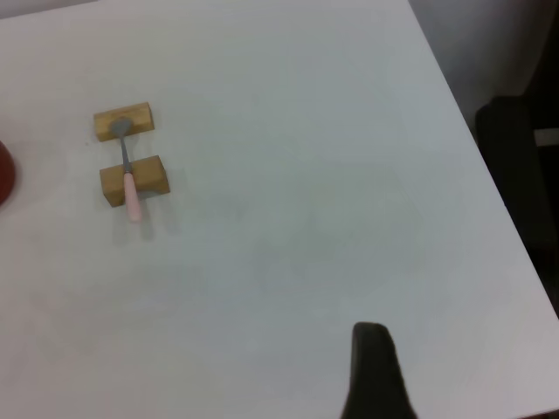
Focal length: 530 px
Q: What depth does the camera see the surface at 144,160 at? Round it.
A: About 54 centimeters
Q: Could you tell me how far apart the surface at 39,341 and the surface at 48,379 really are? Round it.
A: About 4 centimeters
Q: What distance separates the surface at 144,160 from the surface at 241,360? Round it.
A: About 22 centimeters
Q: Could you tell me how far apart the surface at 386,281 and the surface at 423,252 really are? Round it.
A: About 5 centimeters
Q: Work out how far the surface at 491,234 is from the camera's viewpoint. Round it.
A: About 51 centimeters
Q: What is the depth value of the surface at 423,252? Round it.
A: About 51 centimeters
